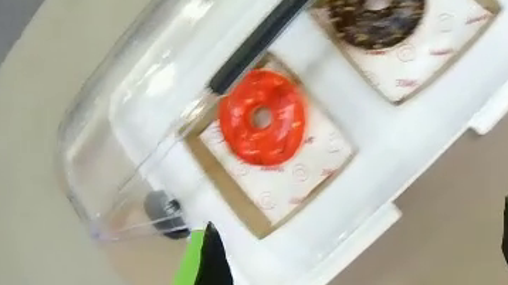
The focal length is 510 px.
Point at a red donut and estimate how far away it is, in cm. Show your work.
Position in the image: (264, 111)
Endpoints: (234, 151), (296, 88)
Size in pixels = sqrt((296 - 234)^2 + (151 - 88)^2) = 88 px
Physical size: about 8.5 cm
Depth = focal length * physical size / size in pixels = 510 * 8.5 / 88 = 49.3 cm
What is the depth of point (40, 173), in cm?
168.1
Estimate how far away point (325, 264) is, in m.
0.45
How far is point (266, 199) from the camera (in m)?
0.50
